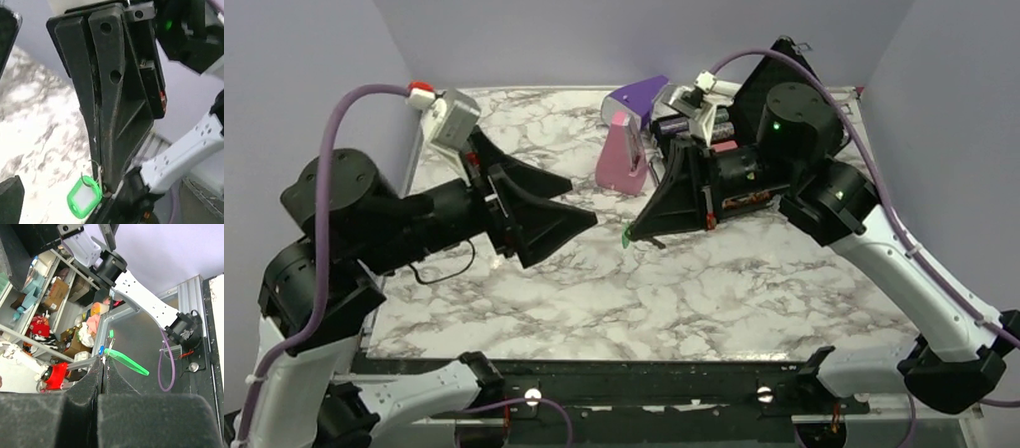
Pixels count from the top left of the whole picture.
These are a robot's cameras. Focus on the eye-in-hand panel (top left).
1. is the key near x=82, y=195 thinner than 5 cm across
yes
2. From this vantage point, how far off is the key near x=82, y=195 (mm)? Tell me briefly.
The camera sees the key near x=82, y=195 at a depth of 234 mm.
